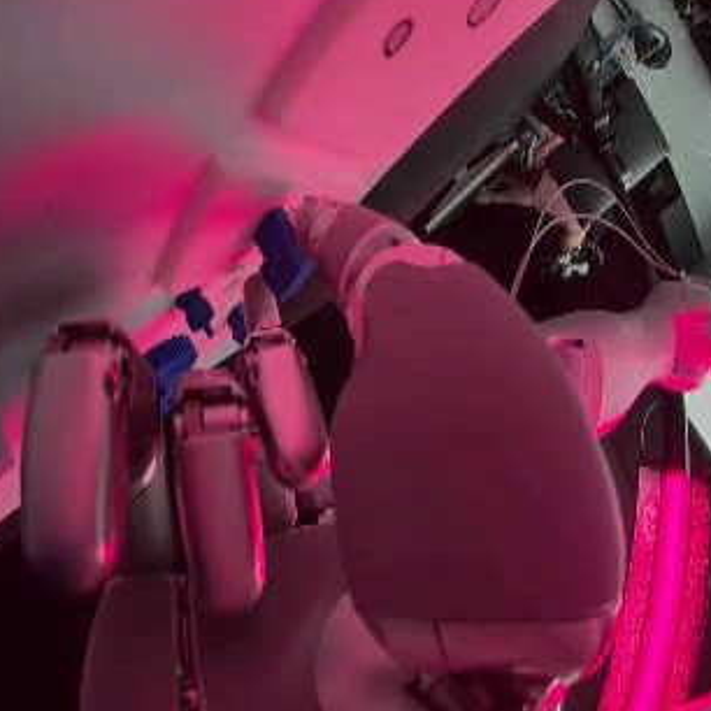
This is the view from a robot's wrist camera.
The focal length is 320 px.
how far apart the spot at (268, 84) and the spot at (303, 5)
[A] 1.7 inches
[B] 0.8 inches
[B]
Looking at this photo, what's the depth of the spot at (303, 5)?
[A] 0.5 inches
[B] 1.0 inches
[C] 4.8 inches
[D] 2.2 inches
[D]
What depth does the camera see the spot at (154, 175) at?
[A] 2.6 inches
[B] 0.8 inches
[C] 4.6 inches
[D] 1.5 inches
[A]
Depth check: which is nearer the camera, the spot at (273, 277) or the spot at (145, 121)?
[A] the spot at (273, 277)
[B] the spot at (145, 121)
[B]
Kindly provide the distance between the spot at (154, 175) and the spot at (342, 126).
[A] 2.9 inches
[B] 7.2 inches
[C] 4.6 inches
[A]
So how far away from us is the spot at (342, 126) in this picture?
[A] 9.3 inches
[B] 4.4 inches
[B]
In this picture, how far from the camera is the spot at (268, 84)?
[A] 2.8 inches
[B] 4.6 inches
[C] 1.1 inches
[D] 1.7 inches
[A]
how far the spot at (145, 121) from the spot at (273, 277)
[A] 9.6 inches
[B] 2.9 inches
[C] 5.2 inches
[B]
